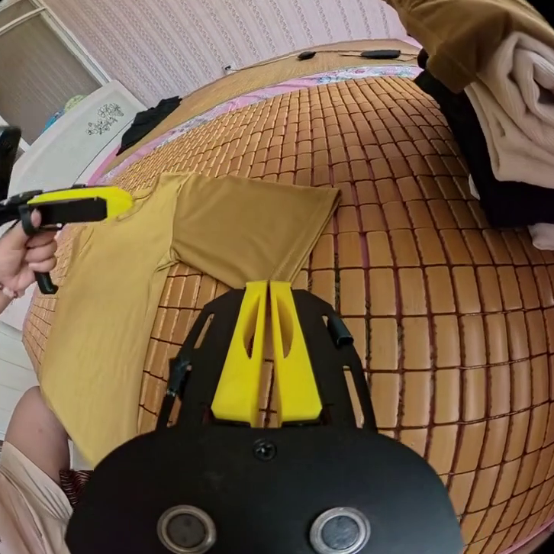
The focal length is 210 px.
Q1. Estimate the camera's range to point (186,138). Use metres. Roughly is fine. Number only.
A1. 0.57

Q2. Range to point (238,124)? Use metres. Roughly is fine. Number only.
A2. 0.45

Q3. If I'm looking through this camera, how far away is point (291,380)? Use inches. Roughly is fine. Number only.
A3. 3

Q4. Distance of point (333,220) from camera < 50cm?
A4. yes

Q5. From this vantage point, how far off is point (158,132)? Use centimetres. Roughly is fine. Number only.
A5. 86

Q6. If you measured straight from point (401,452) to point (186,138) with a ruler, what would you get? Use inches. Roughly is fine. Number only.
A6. 31

